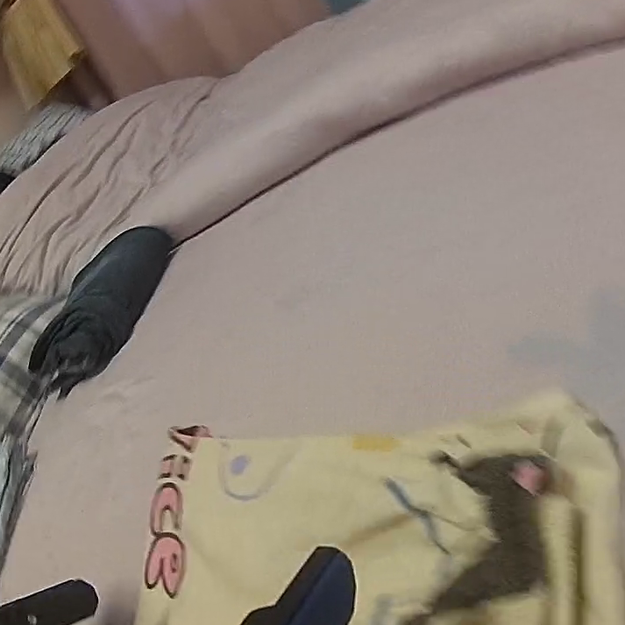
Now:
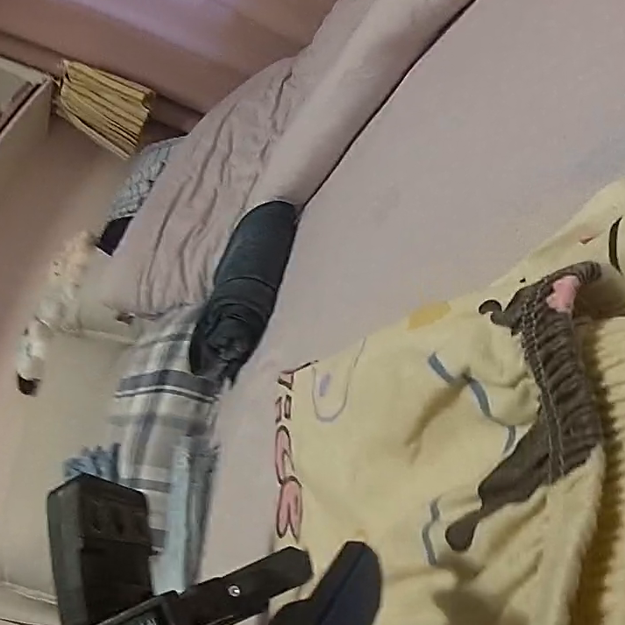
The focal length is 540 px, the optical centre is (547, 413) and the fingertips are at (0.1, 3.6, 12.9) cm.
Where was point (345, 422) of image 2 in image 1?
[263, 507]
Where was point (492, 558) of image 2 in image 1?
out of view
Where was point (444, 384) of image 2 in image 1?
[404, 511]
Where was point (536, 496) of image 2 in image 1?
[489, 610]
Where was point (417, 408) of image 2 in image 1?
[365, 520]
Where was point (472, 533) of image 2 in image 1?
out of view
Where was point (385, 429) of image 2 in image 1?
[317, 528]
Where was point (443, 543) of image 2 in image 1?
out of view
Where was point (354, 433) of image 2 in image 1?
[274, 520]
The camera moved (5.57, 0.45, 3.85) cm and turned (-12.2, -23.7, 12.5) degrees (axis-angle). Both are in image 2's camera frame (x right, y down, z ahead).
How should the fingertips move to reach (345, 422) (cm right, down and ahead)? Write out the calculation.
In image 1: (263, 507)
Lens distortion: too large to triangulate
Estimated depth ≈ 19.2 cm
Right of the camera ≈ -7.5 cm
Down from the camera ≈ 0.4 cm
From the fingertips = (right, down, depth) − fingertips = (-7.5, 0.4, 19.2) − (0.1, 3.6, 12.9) = (-7.6, -3.2, 6.3) cm
Is that point where the fingertips would close? no
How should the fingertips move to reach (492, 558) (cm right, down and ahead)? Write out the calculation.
In image 1: out of view, so can't triangulate
Estimated depth ≈ 12.7 cm
Right of the camera = (x − centre x) × depth ÷ focal length = (492 − 547) × 12.7 ÷ 540 = -1.3 cm
Down from the camera = (y − centre y) × depth ÷ focal length = (558 − 413) × 12.7 ÷ 540 = 3.4 cm
From the fingertips = (right, down, depth) − fingertips = (-1.3, 3.4, 12.7) − (0.1, 3.6, 12.9) = (-1.4, -0.2, -0.2) cm
Is that point where the fingertips would close? yes
